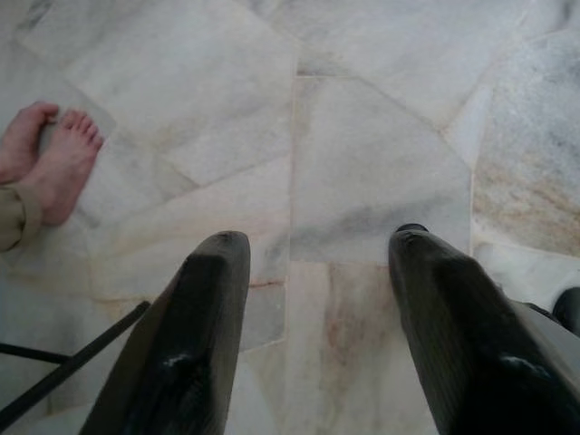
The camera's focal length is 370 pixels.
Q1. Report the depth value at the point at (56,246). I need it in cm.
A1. about 81.0 centimetres

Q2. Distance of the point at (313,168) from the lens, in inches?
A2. about 26.6 inches

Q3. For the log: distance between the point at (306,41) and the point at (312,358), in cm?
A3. about 58.5 centimetres

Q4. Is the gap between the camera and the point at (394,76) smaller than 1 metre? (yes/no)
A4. yes

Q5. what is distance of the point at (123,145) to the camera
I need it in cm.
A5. about 75.1 centimetres

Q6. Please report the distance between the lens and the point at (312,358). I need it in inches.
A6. about 26.5 inches

